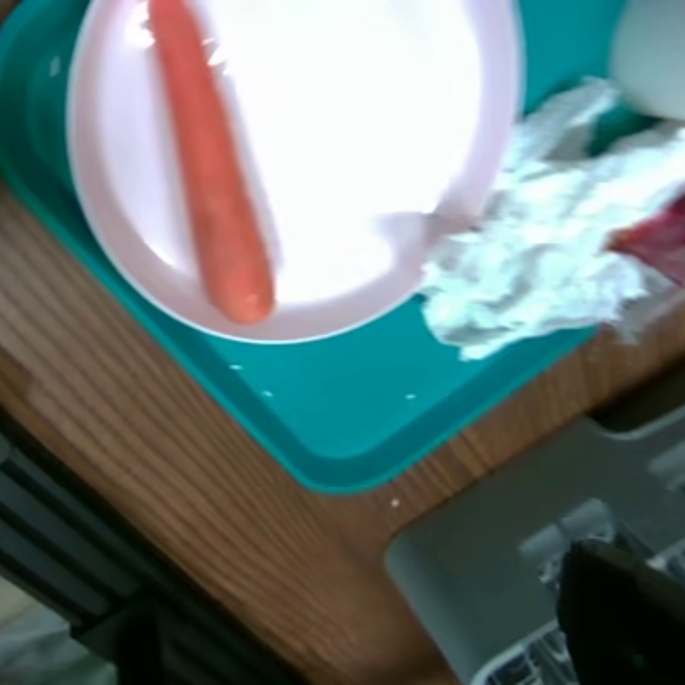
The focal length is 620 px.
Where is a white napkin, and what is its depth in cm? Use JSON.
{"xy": [526, 278], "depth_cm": 29.2}
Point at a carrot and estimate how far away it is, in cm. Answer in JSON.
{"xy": [234, 265], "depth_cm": 24.7}
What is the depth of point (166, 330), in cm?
27.6
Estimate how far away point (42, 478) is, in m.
0.294
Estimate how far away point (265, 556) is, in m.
0.401
